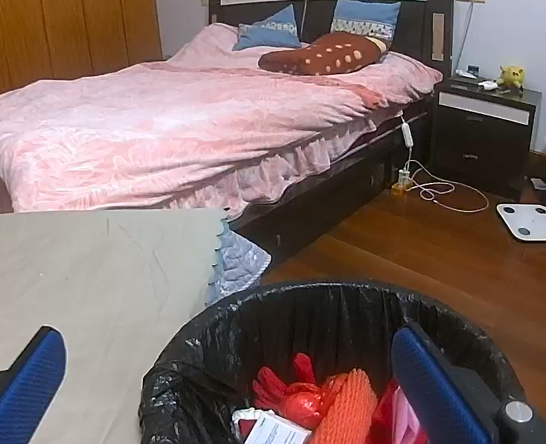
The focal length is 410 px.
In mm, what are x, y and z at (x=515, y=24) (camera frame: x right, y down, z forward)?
(1273, -979, 1631)

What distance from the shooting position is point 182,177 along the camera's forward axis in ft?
3.232

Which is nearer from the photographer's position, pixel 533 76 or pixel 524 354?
pixel 524 354

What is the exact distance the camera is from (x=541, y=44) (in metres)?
1.580

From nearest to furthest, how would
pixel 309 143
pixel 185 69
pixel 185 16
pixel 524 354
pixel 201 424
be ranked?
pixel 201 424 → pixel 524 354 → pixel 309 143 → pixel 185 69 → pixel 185 16

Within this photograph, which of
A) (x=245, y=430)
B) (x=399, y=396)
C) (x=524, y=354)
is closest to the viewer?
(x=399, y=396)

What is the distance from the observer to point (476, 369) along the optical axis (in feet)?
1.166

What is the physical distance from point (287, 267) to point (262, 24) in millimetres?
1829

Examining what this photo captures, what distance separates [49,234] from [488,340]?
0.668 m

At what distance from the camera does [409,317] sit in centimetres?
43.5

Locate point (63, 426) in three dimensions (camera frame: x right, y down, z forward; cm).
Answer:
(-19.1, 19.5, 31.1)

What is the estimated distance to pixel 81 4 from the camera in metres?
2.920

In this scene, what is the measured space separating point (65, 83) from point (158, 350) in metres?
2.001

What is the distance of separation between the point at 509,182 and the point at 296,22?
163.3cm

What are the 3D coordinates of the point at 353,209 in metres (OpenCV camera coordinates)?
(0.330, -0.049, 1.647)

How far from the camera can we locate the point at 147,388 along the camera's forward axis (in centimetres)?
32.3

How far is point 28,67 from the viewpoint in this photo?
9.089ft

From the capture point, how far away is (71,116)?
1.260m

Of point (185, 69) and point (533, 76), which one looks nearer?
point (533, 76)

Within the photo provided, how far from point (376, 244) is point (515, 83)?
1155 millimetres

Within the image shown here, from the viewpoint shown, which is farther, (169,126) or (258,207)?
(258,207)

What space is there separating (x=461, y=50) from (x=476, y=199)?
2.766ft

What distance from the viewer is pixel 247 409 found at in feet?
1.494
